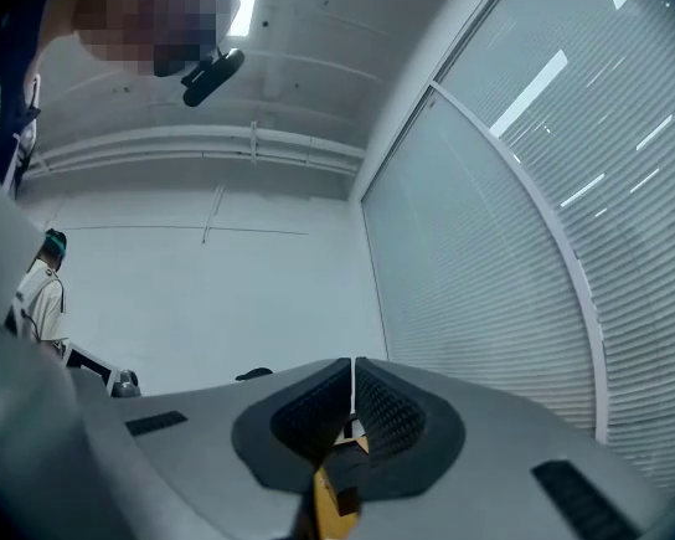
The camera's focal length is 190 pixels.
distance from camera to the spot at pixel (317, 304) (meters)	1.44
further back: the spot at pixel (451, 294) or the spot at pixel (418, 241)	spot at pixel (418, 241)
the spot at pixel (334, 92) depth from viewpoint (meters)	1.68
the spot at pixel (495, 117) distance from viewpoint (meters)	0.45
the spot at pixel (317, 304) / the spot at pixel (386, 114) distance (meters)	1.61
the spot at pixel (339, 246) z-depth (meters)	1.71
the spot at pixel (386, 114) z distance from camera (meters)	1.20
